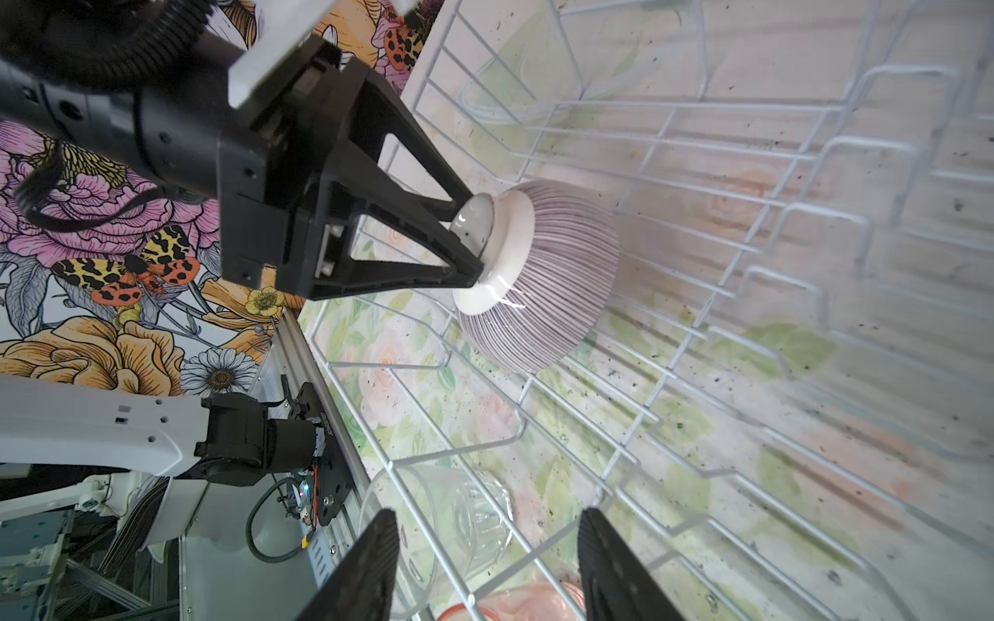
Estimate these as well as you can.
Is the ribbed grey-purple bowl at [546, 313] found on the right side of the jaws from the camera's view? (Y/N)

Y.

Which way should the end effector shift to line up with the dish rack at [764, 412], left or right?

right

In the image, to point at the ribbed grey-purple bowl, up or down for the end effector?

up

how far forward along the gripper's pointing direction is the dish rack relative to the finger tips
Use inches. Round it. Digits only.

3

